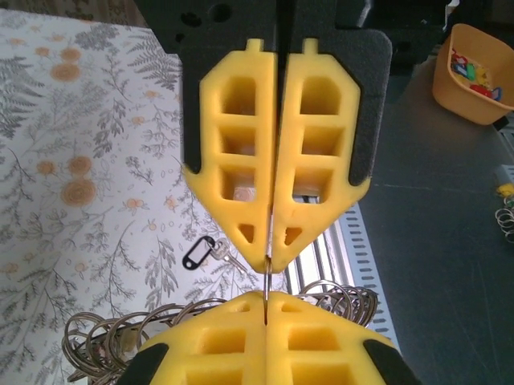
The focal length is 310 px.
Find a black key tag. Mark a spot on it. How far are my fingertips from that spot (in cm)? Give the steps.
Where the fingertips would meet: at (265, 307), depth ≈ 9.4 cm
Black key tag: at (202, 248), depth ≈ 38.8 cm
Ahead = object depth − fingertip depth = 38.8 − 9.4 = 29.4 cm
Right of the fingertips ≈ -7.2 cm
Down from the fingertips ≈ 3.4 cm
Straight-line distance = √(ahead² + right² + down²) = √(29.4² + (-7.2)² + 3.4²) = 30.5 cm
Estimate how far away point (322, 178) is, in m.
0.090
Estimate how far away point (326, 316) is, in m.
0.074
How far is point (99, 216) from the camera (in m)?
0.381
